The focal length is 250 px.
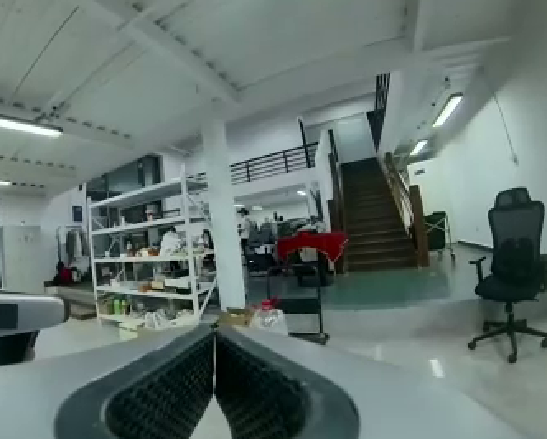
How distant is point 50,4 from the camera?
91.9 cm

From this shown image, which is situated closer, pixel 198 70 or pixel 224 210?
pixel 198 70

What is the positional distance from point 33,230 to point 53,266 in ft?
3.410

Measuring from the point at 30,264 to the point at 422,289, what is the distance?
7350 mm

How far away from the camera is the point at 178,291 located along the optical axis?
260.0cm

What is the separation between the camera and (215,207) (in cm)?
291.9

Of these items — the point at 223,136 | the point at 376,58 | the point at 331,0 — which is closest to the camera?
the point at 331,0

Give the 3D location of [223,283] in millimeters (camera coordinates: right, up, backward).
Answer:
(-578, -760, -2873)

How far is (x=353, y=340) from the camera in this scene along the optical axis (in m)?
2.370

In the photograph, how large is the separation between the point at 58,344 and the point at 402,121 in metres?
6.431

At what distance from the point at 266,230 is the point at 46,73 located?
4656 mm

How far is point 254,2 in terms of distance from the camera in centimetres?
156.0

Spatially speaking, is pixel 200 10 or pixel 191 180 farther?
pixel 191 180

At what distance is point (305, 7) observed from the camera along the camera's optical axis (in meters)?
1.709

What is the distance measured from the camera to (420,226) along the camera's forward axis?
3.961 metres

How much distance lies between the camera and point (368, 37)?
7.198ft

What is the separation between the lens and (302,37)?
208.7 centimetres

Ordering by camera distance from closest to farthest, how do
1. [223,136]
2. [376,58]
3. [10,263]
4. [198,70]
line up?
[198,70], [376,58], [223,136], [10,263]

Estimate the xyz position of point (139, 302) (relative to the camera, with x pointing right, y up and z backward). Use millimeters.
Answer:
(-1976, -1302, -3313)

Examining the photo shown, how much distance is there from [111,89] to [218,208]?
186.8 cm

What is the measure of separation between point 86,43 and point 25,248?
527.3cm

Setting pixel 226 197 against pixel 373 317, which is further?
pixel 226 197

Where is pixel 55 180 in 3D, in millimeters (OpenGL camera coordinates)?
(-4390, 763, -3798)
